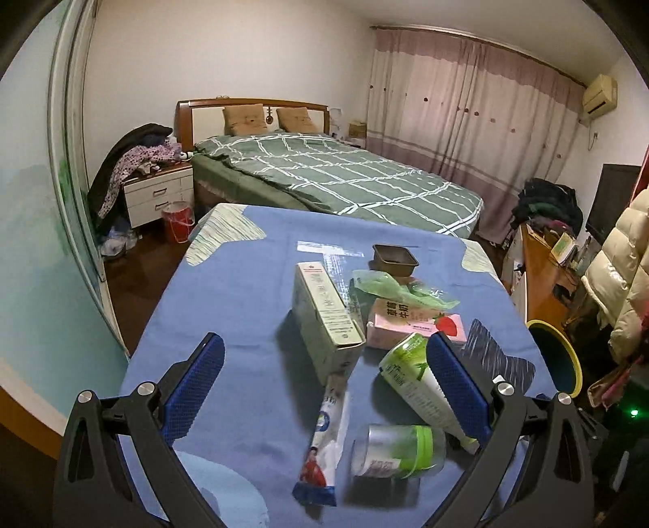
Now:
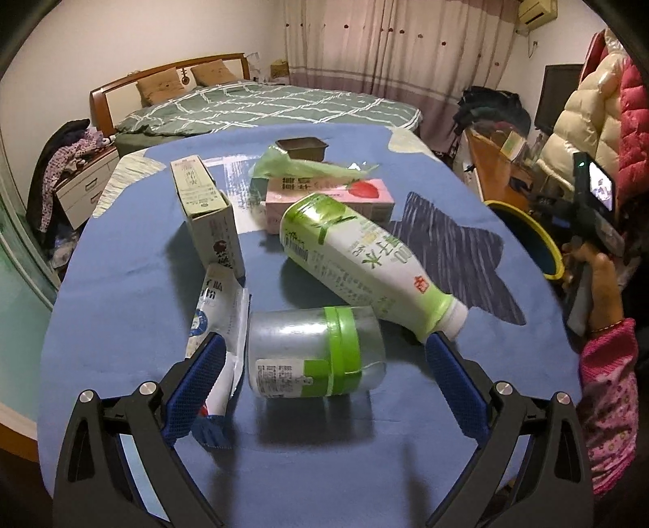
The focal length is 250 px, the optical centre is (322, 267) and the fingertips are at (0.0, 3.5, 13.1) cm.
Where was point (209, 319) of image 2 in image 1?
[330, 419]
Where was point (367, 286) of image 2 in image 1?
[442, 412]
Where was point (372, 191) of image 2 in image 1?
[452, 327]
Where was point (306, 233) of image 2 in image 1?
[409, 370]
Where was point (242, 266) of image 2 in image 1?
[349, 375]
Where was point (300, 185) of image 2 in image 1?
[401, 313]
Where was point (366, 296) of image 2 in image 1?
[438, 417]
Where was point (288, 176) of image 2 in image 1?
[392, 301]
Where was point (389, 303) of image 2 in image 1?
[450, 424]
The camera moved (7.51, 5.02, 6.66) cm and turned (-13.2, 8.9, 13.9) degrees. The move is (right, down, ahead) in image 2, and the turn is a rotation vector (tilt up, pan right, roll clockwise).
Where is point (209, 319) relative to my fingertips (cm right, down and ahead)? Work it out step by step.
In image 1: (330, 419)
Lens distortion: too large to triangulate
Depth by eye ≈ 14.7 cm
Right of the camera ≈ -7.3 cm
Down from the camera ≈ 3.3 cm
Offset = (right, down, depth) − fingertips = (-7.3, 3.3, 14.7) − (0.0, 3.5, 13.1) = (-7.3, -0.2, 1.6) cm
Is that point where the fingertips would close? no
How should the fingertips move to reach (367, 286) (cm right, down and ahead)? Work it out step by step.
In image 1: (442, 412)
Lens distortion: too large to triangulate
Depth by eye ≈ 16.3 cm
Right of the camera = (x − centre x) × depth ÷ focal length = (367 − 322) × 16.3 ÷ 250 = 2.9 cm
Down from the camera = (y − centre y) × depth ÷ focal length = (286 − 267) × 16.3 ÷ 250 = 1.2 cm
Offset = (right, down, depth) − fingertips = (2.9, 1.2, 16.3) − (0.0, 3.5, 13.1) = (2.9, -2.3, 3.2) cm
Is that point where the fingertips would close? no
